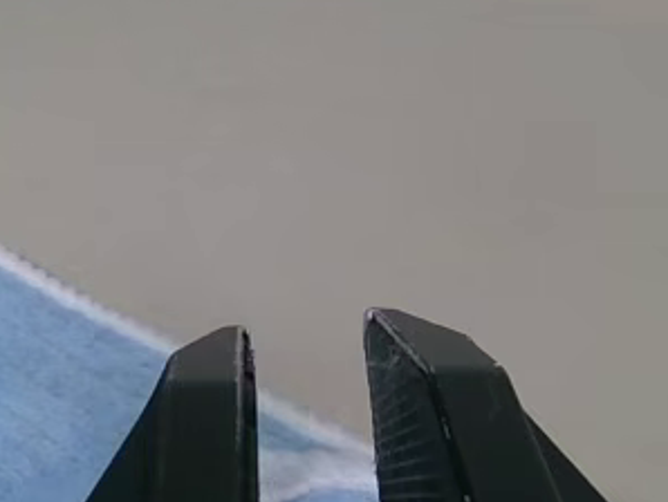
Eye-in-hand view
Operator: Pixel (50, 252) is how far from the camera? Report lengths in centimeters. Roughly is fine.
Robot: approx. 30 cm
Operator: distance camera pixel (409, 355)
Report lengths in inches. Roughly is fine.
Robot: approx. 3 in
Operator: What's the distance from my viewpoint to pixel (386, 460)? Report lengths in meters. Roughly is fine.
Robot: approx. 0.09 m
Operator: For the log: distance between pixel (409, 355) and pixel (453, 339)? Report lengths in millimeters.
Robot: approx. 7 mm
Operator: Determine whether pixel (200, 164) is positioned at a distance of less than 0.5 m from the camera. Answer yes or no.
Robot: yes
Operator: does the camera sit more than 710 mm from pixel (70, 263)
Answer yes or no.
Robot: no
